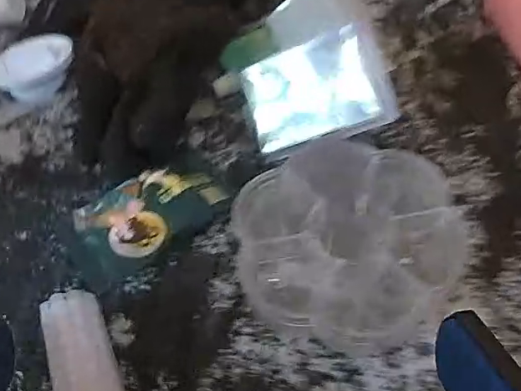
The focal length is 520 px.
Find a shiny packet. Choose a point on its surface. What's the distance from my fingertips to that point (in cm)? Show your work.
Where the fingertips would meet: pixel (224, 313), depth ≈ 12.9 cm
Shiny packet: pixel (317, 86), depth ≈ 25.2 cm
Forward = object depth − fingertip depth = 25.2 − 12.9 = 12.3 cm
Right of the fingertips ≈ 4.7 cm
Down from the fingertips ≈ -7.9 cm
Distance = √(forward² + right² + down²) = √(12.3² + 4.7² + (-7.9)²) = 15.4 cm
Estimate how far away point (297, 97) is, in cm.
25.7
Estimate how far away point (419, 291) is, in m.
0.20
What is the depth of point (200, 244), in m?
0.24
